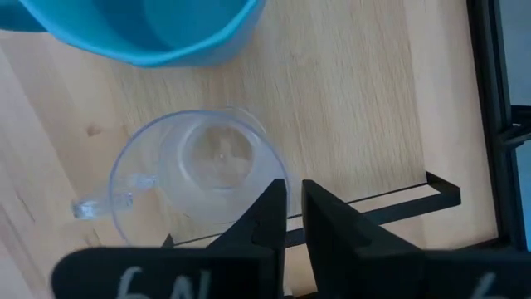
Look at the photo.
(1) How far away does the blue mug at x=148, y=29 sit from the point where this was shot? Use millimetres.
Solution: about 162 millimeters
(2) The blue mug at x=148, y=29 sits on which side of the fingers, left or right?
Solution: left
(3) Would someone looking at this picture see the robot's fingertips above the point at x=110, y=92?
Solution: no
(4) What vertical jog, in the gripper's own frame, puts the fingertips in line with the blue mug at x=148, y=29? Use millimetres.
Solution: 66 millimeters up
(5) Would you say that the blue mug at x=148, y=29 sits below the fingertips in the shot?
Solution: no
